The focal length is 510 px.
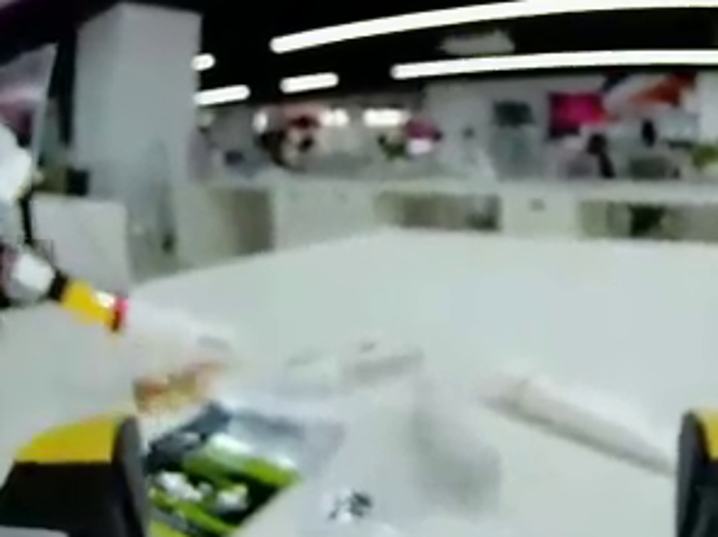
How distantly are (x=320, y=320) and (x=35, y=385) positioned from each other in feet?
1.133

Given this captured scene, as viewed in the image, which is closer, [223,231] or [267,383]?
[267,383]

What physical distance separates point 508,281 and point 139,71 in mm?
4577

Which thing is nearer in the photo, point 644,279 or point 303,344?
point 303,344

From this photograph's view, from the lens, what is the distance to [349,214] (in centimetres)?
304.9

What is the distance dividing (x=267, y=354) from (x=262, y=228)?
130.69 inches

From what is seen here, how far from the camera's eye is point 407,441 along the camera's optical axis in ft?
1.150

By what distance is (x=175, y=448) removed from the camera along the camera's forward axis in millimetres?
334

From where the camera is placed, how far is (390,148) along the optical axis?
5308mm

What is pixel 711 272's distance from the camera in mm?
717

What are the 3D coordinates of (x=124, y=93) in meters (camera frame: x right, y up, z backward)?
(-2.203, 1.529, -4.200)

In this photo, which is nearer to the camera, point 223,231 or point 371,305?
point 371,305

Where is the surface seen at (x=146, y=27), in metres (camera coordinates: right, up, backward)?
(-2.120, 2.227, -4.275)

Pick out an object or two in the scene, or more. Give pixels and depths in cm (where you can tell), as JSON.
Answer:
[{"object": "green-and-black pack", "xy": [223, 477], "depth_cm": 30.1}, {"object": "bottle", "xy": [168, 330]}]

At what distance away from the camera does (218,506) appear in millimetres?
273

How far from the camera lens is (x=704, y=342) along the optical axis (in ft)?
1.487

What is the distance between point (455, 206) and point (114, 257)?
2239mm

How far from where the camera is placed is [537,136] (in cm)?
483.6
